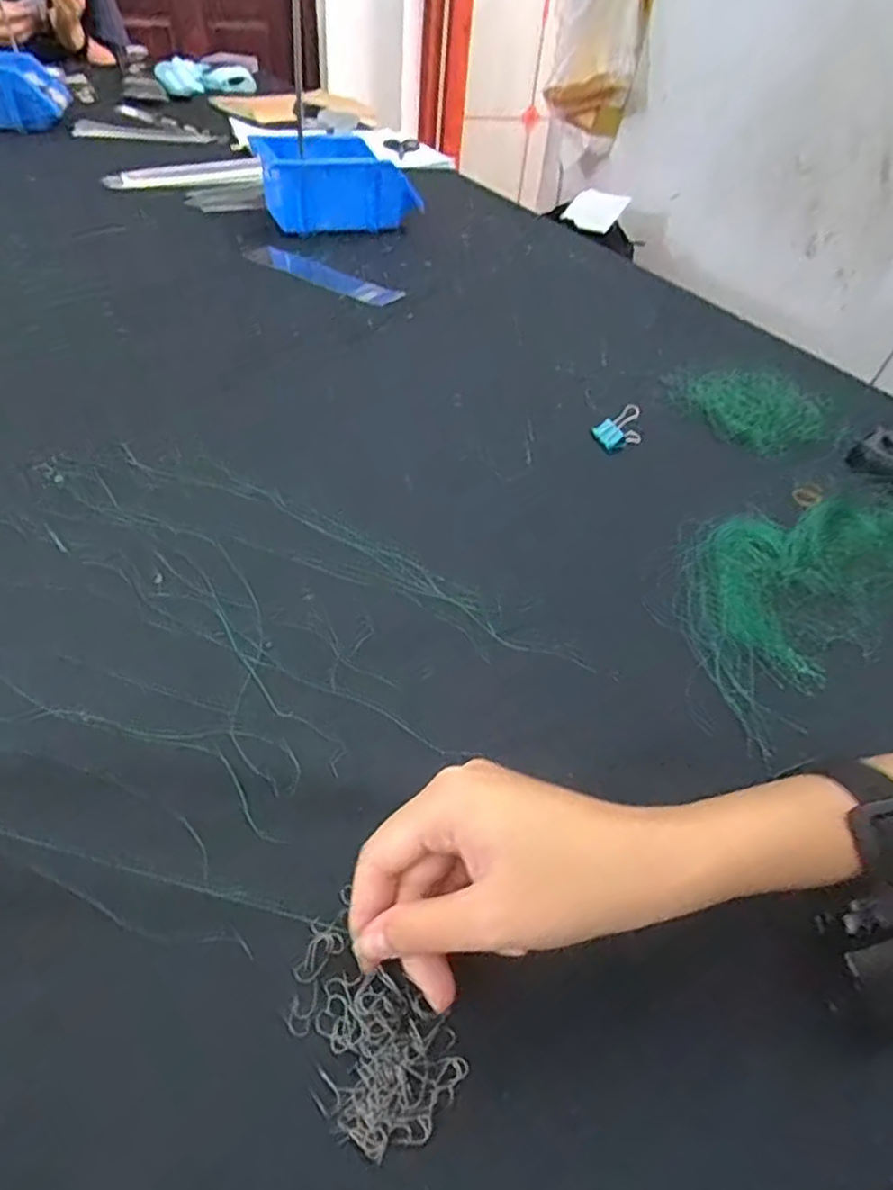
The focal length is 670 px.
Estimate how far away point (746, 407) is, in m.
0.541
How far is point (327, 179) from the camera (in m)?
0.749
